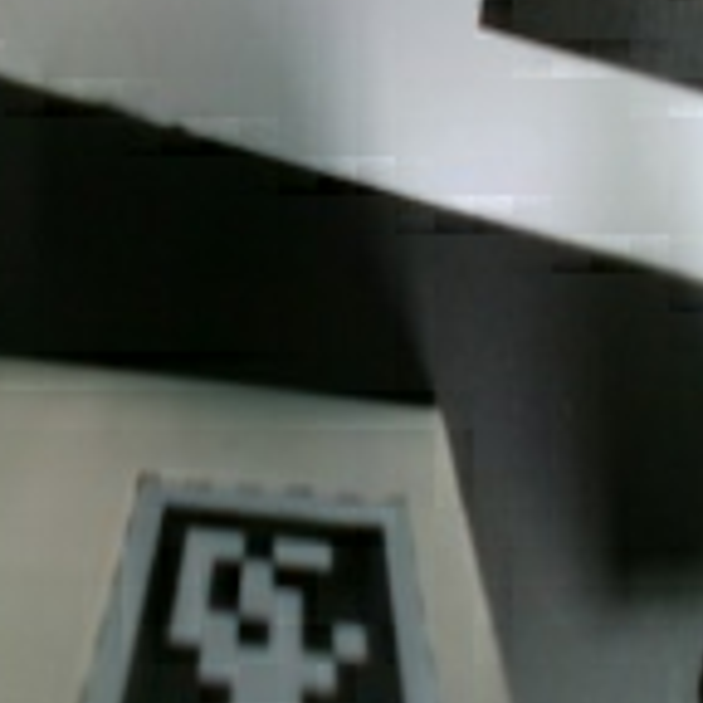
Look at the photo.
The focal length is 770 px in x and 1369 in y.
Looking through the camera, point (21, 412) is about 8 centimetres away.
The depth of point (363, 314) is 9 centimetres.
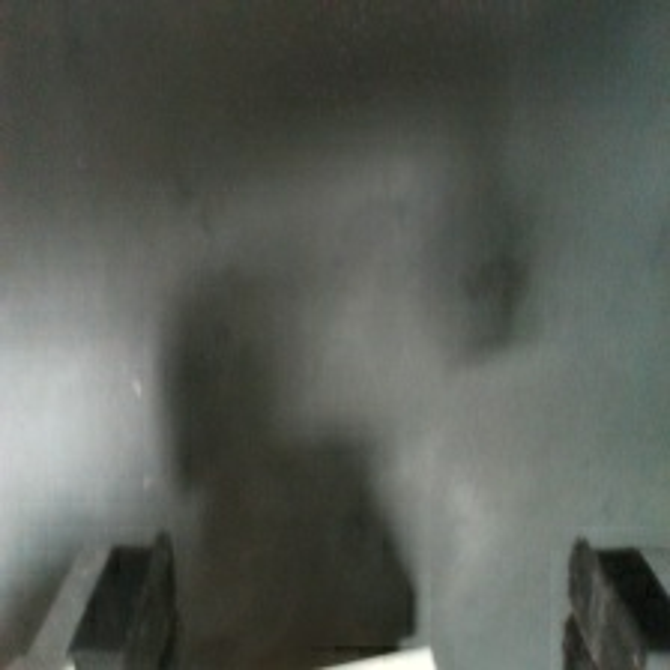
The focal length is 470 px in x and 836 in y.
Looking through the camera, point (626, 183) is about 9 centimetres away.
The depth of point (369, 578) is 11 centimetres.
